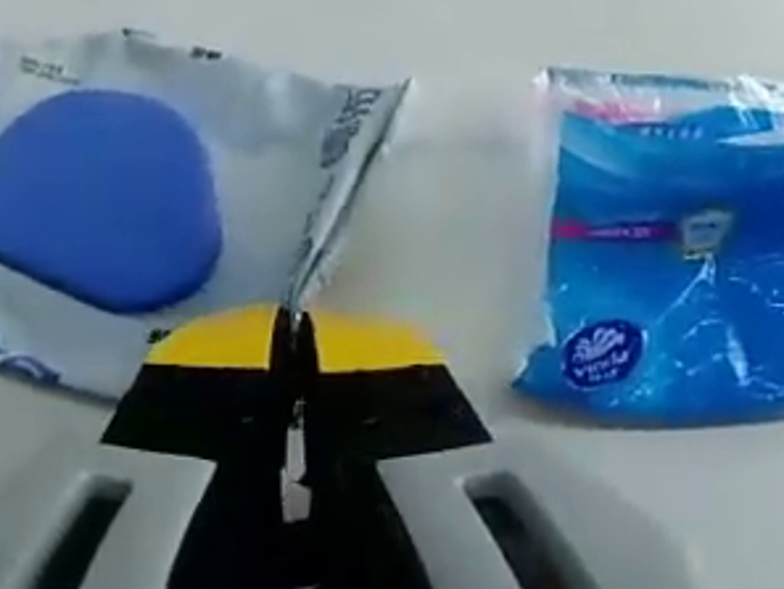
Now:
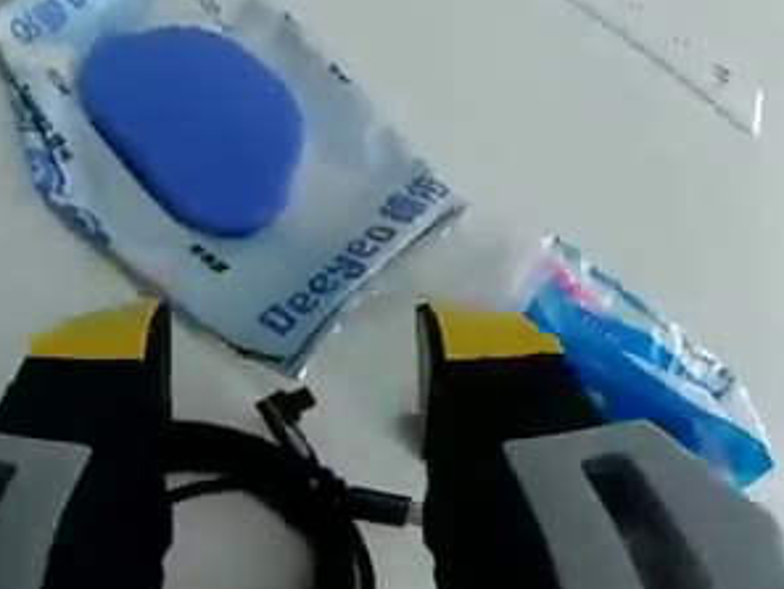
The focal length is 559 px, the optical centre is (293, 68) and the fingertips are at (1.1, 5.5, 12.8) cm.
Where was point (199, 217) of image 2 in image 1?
[138, 297]
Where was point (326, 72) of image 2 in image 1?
[191, 60]
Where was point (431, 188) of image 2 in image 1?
[361, 101]
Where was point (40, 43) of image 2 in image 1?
out of view
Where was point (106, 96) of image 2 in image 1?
out of view
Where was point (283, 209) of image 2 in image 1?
[221, 233]
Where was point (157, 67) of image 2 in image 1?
[25, 162]
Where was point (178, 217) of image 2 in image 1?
[118, 310]
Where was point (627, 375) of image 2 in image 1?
[742, 161]
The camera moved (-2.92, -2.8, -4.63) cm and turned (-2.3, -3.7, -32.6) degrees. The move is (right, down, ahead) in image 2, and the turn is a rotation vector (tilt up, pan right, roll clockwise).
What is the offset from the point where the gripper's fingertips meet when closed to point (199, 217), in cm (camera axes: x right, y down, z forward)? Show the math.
Match in image 1: (138, 297)
Lens distortion: too large to triangulate
Estimated depth ≈ 19.8 cm
Right of the camera ≈ -3.4 cm
Down from the camera ≈ 5.5 cm
From the fingertips = (right, down, depth) - fingertips = (-3.4, 5.5, 19.8) - (1.1, 5.5, 12.8) = (-4.5, 0.0, 7.0) cm
Between the fingers? no
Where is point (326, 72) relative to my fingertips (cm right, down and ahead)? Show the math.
Match in image 1: (191, 60)
Lens distortion: small
Without the rotation = (191, 60) rotated by (2.3, 3.7, 32.6) degrees = (252, -5)
Disparity in y = -5 - 72 = -77 px
Pixels from centre = -5 - 68 = -73 px
Depth = (focal length · move down - pixels from centre · move ahead) / disparity = (559 · (-2.8) - (-73) · (-4.63)) / (-77) = (-1565.2 - 337.99) / (-77) = -1903.19 / (-77) = 24.7 cm
Right of the camera = (x - centre x) · depth / focal length = (326 - 293) · 24.7 / 559 = 1.5 cm
Down from the camera = (y - centre y) · depth / focal length = (72 - 68) · 24.7 / 559 = 0.2 cm
From the fingertips = (right, down, depth) - fingertips = (1.5, 0.2, 24.7) - (1.1, 5.5, 12.8) = (0.4, -5.3, 11.9) cm
Between the fingers? no
